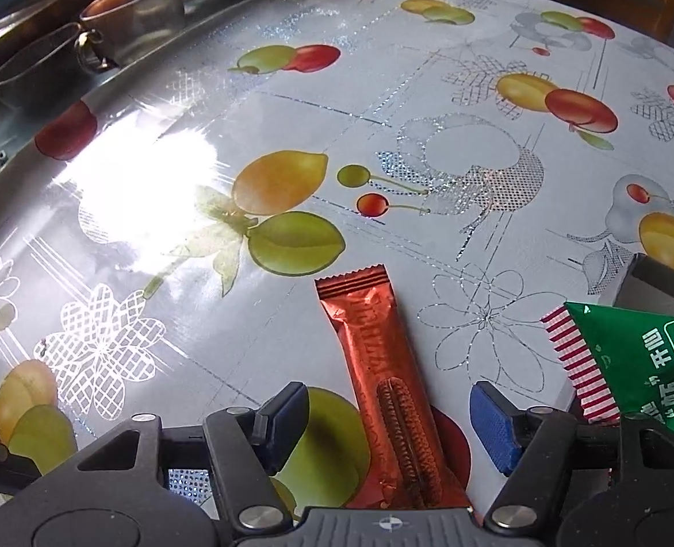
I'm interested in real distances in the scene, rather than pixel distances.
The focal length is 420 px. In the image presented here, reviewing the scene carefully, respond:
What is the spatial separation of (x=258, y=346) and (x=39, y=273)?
16.9cm

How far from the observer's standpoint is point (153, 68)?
34.1 centimetres

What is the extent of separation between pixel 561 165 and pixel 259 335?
0.209 metres

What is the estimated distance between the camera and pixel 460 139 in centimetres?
26.0

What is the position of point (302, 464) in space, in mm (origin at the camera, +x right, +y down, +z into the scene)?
(-15, 76, 159)

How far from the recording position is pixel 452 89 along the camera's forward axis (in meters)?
0.296

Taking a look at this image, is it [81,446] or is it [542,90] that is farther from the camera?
[542,90]

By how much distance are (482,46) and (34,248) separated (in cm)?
40.3

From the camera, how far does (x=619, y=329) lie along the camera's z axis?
10.5cm

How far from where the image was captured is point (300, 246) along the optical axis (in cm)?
22.2

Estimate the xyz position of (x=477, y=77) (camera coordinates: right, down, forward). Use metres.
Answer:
(0.108, -0.160, 0.306)

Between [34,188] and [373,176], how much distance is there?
0.263 m

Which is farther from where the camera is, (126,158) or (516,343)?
(126,158)

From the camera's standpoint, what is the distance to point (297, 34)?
374mm

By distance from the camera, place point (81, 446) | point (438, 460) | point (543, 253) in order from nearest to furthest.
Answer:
point (438, 460)
point (81, 446)
point (543, 253)

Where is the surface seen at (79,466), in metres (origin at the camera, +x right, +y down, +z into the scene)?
(-0.049, 0.035, 0.063)

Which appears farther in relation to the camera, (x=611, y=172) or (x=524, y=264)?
(x=611, y=172)

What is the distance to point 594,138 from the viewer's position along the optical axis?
256mm

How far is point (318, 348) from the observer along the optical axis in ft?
0.616

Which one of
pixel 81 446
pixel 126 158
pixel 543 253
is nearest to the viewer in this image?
pixel 81 446

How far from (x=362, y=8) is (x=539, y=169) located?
296 mm

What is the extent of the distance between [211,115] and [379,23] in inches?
7.92

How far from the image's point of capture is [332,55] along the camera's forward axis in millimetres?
340
